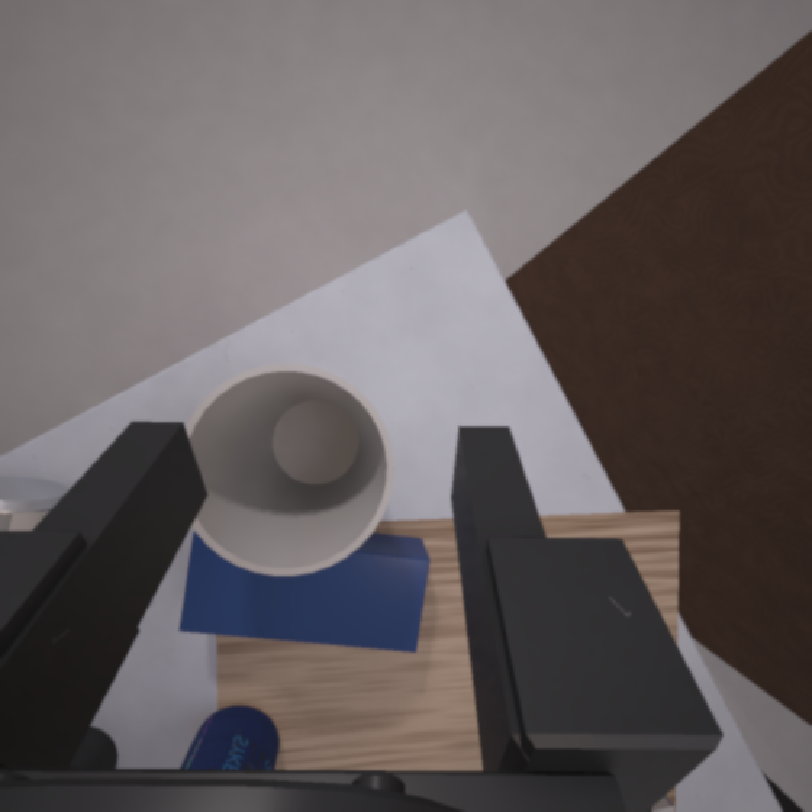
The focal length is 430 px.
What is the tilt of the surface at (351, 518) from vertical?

7°.

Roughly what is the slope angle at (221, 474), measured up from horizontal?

83°.

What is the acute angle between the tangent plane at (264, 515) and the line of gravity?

7°.

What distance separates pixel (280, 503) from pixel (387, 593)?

0.081 m.

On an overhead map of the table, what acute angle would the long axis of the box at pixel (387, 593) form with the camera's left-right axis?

9°.

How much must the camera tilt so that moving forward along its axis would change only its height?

6°.

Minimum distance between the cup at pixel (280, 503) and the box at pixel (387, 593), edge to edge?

0.019 m.

